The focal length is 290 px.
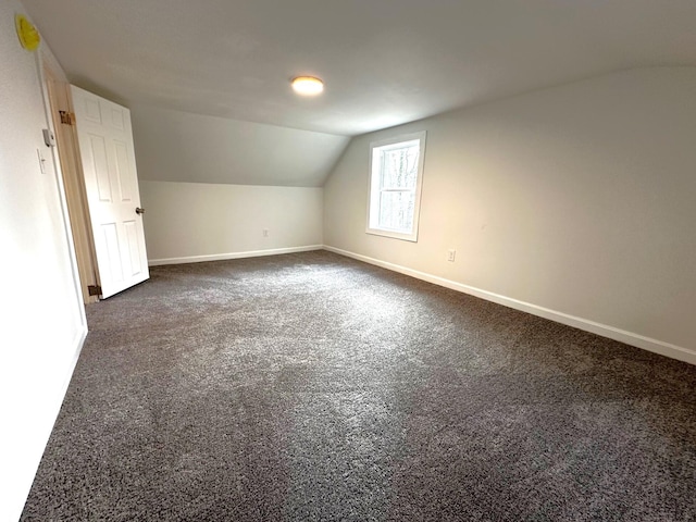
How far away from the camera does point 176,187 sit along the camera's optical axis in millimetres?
4250

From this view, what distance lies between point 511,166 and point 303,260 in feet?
10.4

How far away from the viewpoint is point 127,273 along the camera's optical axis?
127 inches

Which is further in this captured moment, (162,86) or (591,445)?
(162,86)

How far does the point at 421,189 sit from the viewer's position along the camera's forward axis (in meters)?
3.72

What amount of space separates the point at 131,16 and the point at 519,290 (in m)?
3.54

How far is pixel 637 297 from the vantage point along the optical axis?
2.19m

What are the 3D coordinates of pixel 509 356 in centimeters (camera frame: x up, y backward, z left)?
(-67, -206, -113)

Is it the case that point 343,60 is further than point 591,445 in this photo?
Yes

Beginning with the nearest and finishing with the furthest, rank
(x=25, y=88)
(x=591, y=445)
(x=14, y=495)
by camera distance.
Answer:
(x=14, y=495) < (x=591, y=445) < (x=25, y=88)

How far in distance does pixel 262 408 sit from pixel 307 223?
4.28 metres

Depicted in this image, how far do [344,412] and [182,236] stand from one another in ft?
13.0

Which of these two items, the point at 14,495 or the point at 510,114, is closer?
the point at 14,495

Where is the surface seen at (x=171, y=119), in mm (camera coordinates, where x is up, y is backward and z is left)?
(1652, -3420, 2057)

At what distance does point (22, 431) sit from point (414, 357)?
1.90m

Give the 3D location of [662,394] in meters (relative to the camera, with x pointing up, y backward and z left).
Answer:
(-0.76, -1.69, -1.81)

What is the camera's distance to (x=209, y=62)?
83.7 inches

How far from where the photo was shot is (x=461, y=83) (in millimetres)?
2434

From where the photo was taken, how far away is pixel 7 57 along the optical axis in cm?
136

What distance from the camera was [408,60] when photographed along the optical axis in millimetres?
2029

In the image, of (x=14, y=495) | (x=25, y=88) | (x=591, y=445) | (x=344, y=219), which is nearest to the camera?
(x=14, y=495)

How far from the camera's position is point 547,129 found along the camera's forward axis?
2549 mm

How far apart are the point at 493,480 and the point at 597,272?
204cm
